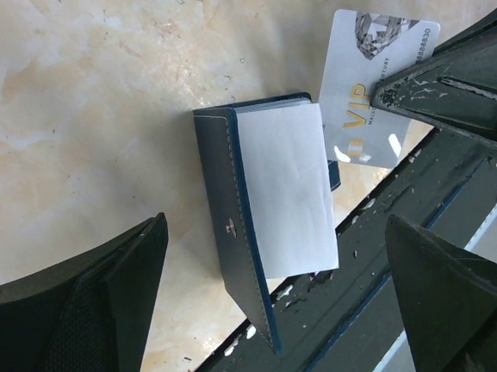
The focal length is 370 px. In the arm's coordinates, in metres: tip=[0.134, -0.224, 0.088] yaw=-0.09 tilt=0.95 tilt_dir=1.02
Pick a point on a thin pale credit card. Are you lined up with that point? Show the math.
Thin pale credit card: at (380, 43)
Where the gripper would land if lowered vertically: (246, 216)
Error right in the image ≈ 0.071 m
Error up in the image ≈ 0.086 m
Image right, in the arm's axes = (cos(yaw), sin(yaw)) = (cos(-0.09), sin(-0.09)) = (0.996, -0.090)
Image up, in the arm's axes = (-sin(yaw), cos(yaw)) = (0.090, 0.996)
Move = error right × image right + error up × image up = 0.071 × (0.996, -0.090) + 0.086 × (0.090, 0.996) = (0.078, 0.079) m
Goal = tip + move = (0.134, -0.224) + (0.078, 0.079) = (0.212, -0.145) m
Distance to move = √(0.078² + 0.079²) = 0.111 m
Lined up (within 0.02 m)? 0.111 ≥ 0.02, so no
